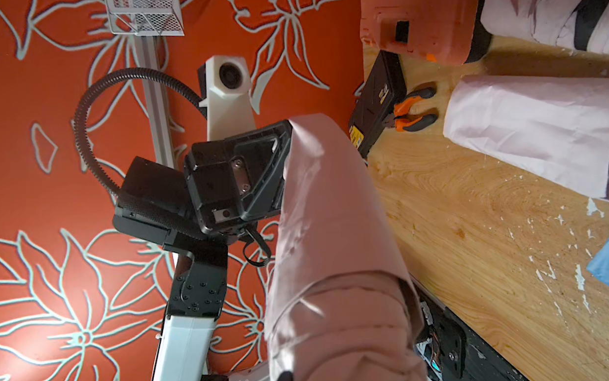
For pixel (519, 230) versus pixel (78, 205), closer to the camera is pixel (519, 230).
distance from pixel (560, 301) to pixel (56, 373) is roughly 0.93 m
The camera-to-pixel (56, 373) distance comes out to 0.76 m.
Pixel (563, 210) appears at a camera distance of 0.26 m.
